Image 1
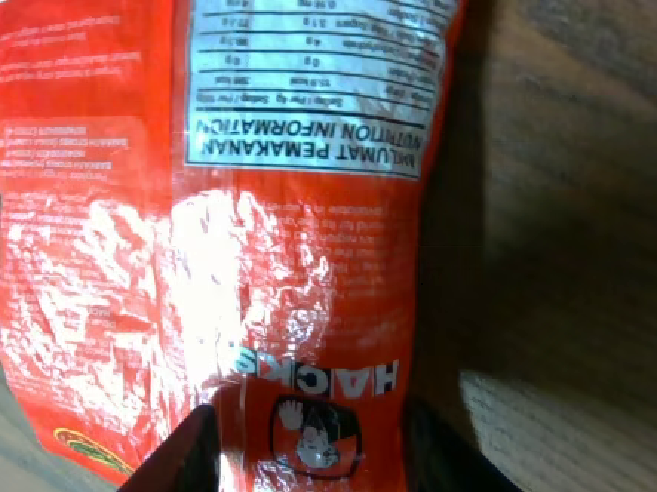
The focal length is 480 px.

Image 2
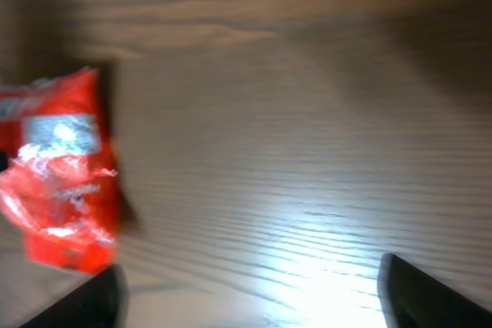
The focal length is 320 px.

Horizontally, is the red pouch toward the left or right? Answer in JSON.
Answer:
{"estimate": "left"}
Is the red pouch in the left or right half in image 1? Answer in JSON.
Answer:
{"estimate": "left"}
